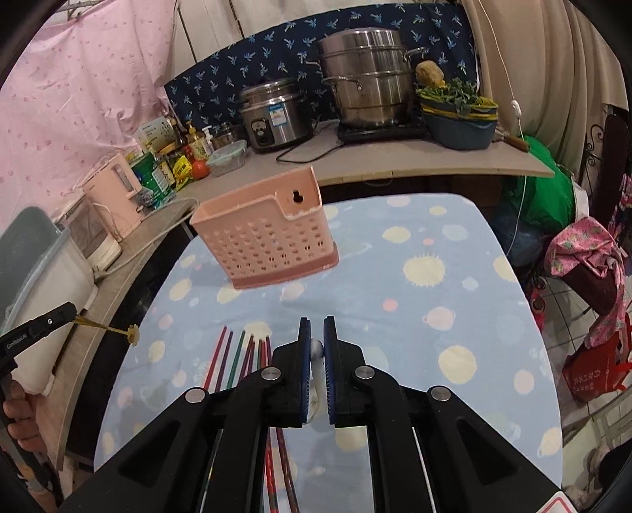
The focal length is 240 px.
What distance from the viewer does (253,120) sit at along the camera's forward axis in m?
0.716

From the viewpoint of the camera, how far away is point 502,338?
8.64 inches

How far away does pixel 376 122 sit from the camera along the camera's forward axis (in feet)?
2.031

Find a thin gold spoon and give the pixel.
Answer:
[109,328]

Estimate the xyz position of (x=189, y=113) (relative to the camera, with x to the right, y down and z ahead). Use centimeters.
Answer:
(-65.9, -78.0, 95.1)

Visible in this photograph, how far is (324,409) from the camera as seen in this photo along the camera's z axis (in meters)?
0.229

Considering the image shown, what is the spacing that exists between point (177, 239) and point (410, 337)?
27.16 inches

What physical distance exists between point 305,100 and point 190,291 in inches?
29.40

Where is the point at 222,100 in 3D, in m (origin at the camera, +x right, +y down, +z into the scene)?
(-0.455, -0.789, 0.907)

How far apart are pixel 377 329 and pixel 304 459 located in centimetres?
17.3

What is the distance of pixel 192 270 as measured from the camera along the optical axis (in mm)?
482

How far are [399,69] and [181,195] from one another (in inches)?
32.67

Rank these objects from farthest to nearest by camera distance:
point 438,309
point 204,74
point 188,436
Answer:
point 204,74 > point 438,309 > point 188,436

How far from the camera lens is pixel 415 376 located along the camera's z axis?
0.227 metres

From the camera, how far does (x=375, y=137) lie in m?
0.640

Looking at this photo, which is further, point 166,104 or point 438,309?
point 166,104

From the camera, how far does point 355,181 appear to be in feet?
1.776

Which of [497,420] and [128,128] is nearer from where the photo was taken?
[497,420]
